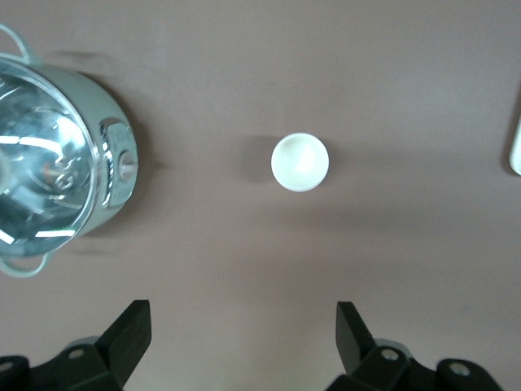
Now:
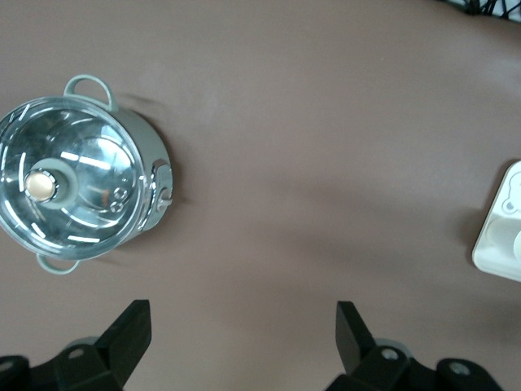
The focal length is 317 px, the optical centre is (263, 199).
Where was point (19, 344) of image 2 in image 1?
hidden
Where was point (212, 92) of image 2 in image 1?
[160, 26]
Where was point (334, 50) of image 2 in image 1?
out of view
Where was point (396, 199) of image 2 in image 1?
[408, 114]
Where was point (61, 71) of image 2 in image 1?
out of view
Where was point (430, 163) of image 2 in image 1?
[442, 60]
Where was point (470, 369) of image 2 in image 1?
on the gripper
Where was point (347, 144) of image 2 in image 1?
[336, 57]
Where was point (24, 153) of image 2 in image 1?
out of view
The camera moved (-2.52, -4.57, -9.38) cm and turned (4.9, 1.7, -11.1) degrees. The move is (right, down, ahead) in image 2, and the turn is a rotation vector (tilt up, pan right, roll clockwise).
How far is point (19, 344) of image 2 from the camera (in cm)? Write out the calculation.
In image 1: hidden, so can't triangulate
Depth by eye ≈ 65.4 cm
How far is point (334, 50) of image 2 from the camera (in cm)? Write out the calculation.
In image 1: out of view, so can't triangulate
Depth by eye ≈ 55.5 cm
